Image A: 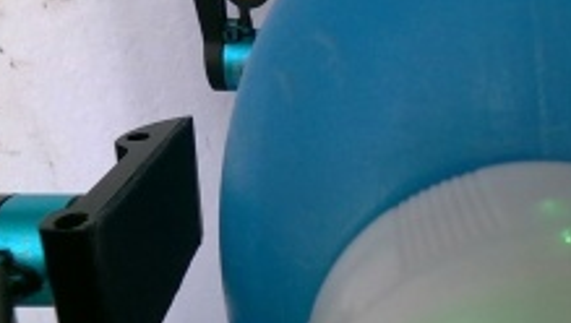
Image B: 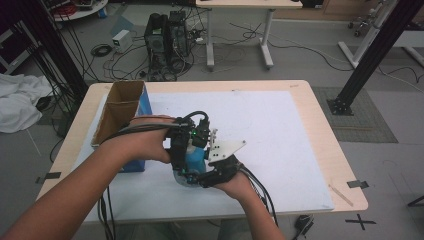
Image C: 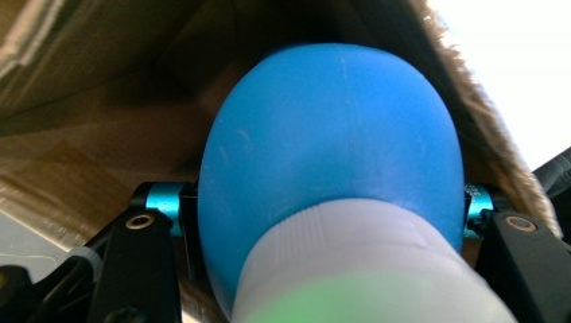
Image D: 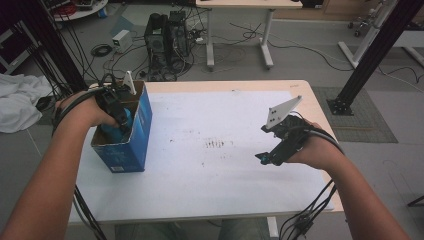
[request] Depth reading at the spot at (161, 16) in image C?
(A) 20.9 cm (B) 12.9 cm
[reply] (B)
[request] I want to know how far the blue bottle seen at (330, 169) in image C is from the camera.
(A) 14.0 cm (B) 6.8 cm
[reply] (B)
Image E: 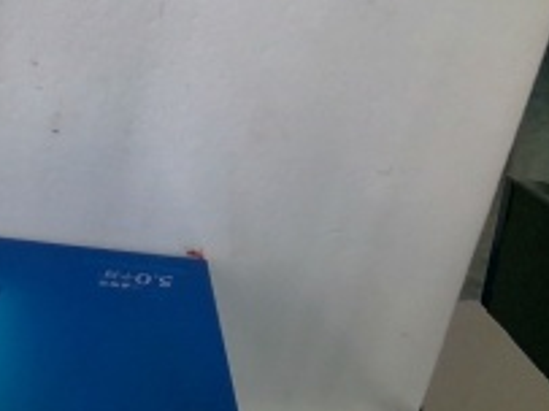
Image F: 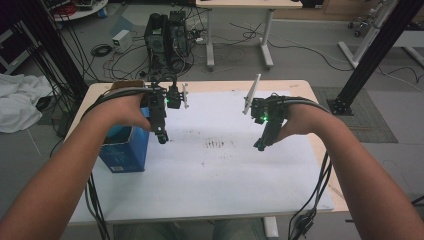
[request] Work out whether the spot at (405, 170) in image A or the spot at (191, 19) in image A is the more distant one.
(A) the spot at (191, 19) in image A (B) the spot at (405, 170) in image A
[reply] (A)
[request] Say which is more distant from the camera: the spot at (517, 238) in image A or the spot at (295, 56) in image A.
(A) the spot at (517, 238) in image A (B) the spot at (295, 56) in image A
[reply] (B)
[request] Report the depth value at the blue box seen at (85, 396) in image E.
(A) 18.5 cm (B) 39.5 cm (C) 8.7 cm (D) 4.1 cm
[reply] (A)
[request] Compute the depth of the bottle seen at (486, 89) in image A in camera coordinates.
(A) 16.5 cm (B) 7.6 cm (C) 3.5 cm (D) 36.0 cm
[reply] (B)
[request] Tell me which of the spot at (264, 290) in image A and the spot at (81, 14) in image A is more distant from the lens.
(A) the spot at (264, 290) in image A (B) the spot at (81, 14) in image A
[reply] (B)
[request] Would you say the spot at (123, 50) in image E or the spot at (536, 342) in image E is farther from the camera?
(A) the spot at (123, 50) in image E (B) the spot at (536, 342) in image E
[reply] (A)
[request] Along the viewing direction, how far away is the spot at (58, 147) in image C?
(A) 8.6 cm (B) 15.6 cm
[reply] (A)
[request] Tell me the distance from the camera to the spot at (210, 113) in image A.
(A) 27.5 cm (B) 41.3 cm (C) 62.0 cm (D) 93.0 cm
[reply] (A)
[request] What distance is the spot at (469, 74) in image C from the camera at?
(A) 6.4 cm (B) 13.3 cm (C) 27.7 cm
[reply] (A)
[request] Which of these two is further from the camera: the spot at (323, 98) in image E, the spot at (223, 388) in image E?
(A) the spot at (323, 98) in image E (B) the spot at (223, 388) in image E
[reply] (A)
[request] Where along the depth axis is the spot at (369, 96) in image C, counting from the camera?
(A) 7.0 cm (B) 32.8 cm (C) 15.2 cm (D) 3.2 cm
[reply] (A)
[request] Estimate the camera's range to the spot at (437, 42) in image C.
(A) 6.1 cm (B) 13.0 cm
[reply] (A)
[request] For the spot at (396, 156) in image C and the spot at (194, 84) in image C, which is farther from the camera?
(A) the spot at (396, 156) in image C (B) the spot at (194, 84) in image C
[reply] (B)
